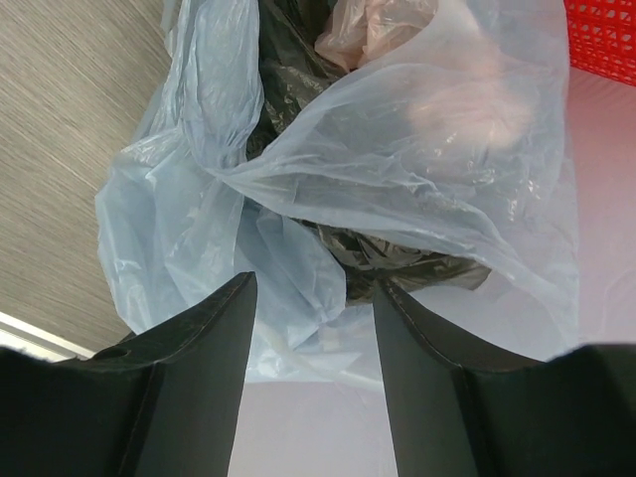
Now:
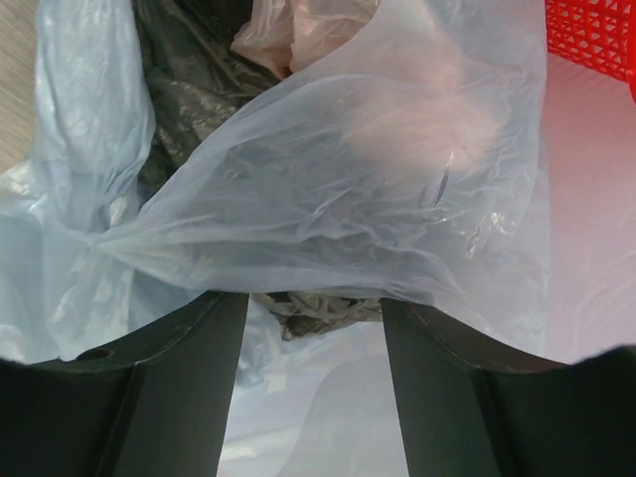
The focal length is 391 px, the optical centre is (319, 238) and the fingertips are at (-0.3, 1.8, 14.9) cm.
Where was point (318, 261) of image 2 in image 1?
[389, 208]
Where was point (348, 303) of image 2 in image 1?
[404, 254]
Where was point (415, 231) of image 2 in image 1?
[467, 190]
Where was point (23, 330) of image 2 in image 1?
[141, 266]
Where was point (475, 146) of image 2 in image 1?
[512, 119]
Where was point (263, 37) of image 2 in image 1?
[343, 39]
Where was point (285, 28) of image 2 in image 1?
[359, 34]
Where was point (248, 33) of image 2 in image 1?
[330, 37]
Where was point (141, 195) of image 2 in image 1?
[248, 153]
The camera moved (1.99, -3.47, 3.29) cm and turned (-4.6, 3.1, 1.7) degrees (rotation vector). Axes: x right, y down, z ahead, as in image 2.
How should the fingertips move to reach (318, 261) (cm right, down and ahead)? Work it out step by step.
Match in image 1: (389, 208)
Lens distortion: small
With the camera's turn undone = (389, 208) rotated by (4.6, -3.1, -1.7) degrees = (367, 175)
Shift in y = 175 - 261 = -86 px
Pixels from centre = 175 - 238 = -63 px
Depth = (focal length * move down - pixels from centre * move ahead) / shift = (391 * (-3.47) - (-63) * 3.29) / (-86) = (-1356.77 - (-207.27)) / (-86) = -1149.5 / (-86) = 13.4 cm
Right of the camera = (x - centre x) * depth / focal length = (318 - 319) * 13.4 / 391 = 0.0 cm
Down from the camera = (y - centre y) * depth / focal length = (261 - 238) * 13.4 / 391 = 0.8 cm
Offset = (right, down, depth) - fingertips = (0.0, 0.8, 13.4) - (-0.3, 1.8, 14.9) = (0.3, -1.0, -1.5) cm
Between the fingers? no
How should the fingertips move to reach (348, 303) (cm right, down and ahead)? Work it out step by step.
Match in image 1: (404, 254)
Lens distortion: small
With the camera's turn undone = (404, 254) rotated by (4.6, -3.1, -1.7) degrees = (382, 220)
Shift in y = 220 - 303 = -83 px
Pixels from centre = 220 - 238 = -18 px
Depth = (focal length * move down - pixels from centre * move ahead) / shift = (391 * (-3.47) - (-18) * 3.29) / (-83) = (-1356.77 - (-59.22)) / (-83) = -1297.55 / (-83) = 15.6 cm
Right of the camera = (x - centre x) * depth / focal length = (348 - 319) * 15.6 / 391 = 1.2 cm
Down from the camera = (y - centre y) * depth / focal length = (303 - 238) * 15.6 / 391 = 2.6 cm
Offset = (right, down, depth) - fingertips = (1.2, 2.6, 15.6) - (-0.3, 1.8, 14.9) = (1.5, 0.8, 0.7) cm
Between the fingers? maybe
